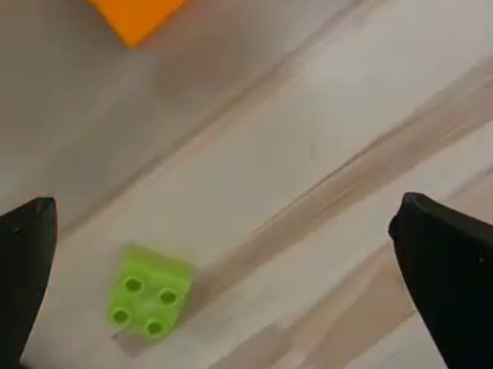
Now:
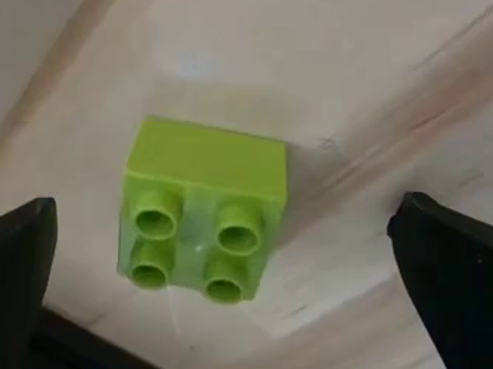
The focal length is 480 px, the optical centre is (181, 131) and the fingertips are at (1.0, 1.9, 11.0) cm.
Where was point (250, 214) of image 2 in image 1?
[175, 286]
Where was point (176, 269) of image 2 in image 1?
[135, 314]
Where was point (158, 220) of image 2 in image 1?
[135, 285]
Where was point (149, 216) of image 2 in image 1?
[131, 282]
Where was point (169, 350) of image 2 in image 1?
out of view
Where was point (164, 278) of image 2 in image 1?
[128, 318]
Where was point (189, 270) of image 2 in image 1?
[141, 316]
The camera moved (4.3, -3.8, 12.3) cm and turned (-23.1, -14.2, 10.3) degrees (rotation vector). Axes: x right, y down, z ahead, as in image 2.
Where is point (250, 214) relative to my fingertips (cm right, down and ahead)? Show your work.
Same point in image 1: (175, 286)
Lens distortion: small
With the camera's turn undone = (175, 286) rotated by (23.1, 14.2, -10.3) degrees = (305, 77)
Shift in y = 77 - 214 = -137 px
Pixels from centre = 77 - 131 = -54 px
Depth = (focal length · move down - pixels from centre · move ahead) / shift = (480 · (-3.8) - (-54) · 12.3) / (-137) = (-1824 - (-664.2)) / (-137) = -1159.8 / (-137) = 8.5 cm
Right of the camera = (x - centre x) · depth / focal length = (250 - 181) · 8.5 / 480 = 1.2 cm
Down from the camera = (y - centre y) · depth / focal length = (214 - 131) · 8.5 / 480 = 1.5 cm
From the fingertips = (right, down, depth) - fingertips = (1.2, 1.5, 8.5) - (1.0, 1.9, 11.0) = (0.2, -0.4, -2.5) cm
Would the fingertips close on that exact spot? maybe
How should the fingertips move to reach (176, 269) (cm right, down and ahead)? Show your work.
Same point in image 1: (135, 314)
Lens distortion: small
With the camera's turn undone = (135, 314) rotated by (23.1, 14.2, -10.3) degrees = (270, 108)
Shift in y = 108 - 269 = -161 px
Pixels from centre = 108 - 131 = -23 px
Depth = (focal length · move down - pixels from centre · move ahead) / shift = (480 · (-3.8) - (-23) · 12.3) / (-161) = (-1824 - (-282.9)) / (-161) = -1541.1 / (-161) = 9.6 cm
Right of the camera = (x - centre x) · depth / focal length = (176 - 181) · 9.6 / 480 = -0.1 cm
Down from the camera = (y - centre y) · depth / focal length = (269 - 131) · 9.6 / 480 = 2.8 cm
From the fingertips = (right, down, depth) - fingertips = (-0.1, 2.8, 9.6) - (1.0, 1.9, 11.0) = (-1.1, 0.9, -1.4) cm
Would the fingertips close on that exact spot? yes
